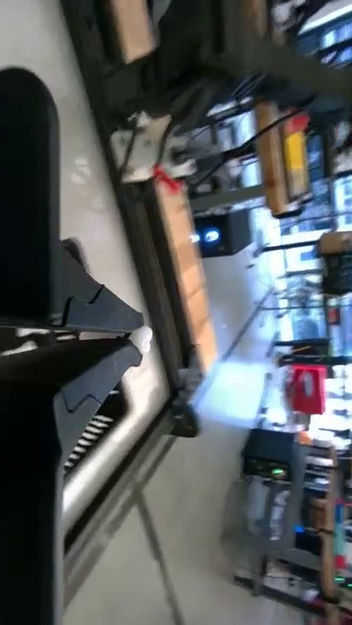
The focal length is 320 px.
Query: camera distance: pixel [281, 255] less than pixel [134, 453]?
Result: Nope.
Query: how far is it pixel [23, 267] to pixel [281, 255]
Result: 4.81 metres.
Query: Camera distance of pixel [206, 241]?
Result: 1.78 metres.
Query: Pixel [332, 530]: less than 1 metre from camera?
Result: Nope.
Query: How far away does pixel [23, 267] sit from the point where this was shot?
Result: 0.03 metres.
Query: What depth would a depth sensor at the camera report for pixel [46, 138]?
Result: 0.03 metres.
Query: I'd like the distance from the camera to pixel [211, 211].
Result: 1.72 metres.
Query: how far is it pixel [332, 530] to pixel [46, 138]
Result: 3.09 metres.
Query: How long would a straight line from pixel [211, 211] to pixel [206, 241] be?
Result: 0.16 metres.
